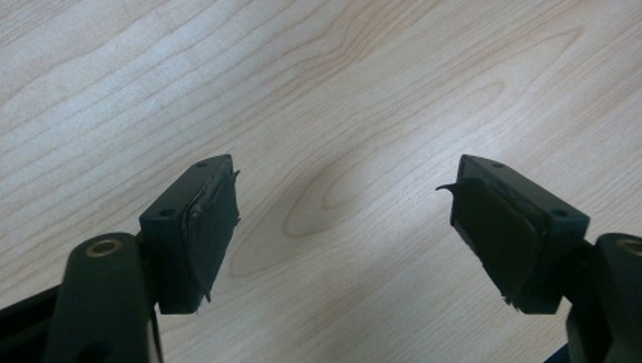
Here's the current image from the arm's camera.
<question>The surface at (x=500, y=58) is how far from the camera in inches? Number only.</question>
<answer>6.2</answer>
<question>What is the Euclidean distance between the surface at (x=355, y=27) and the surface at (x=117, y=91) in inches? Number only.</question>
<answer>4.2</answer>
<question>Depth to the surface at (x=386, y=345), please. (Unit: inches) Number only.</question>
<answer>6.1</answer>
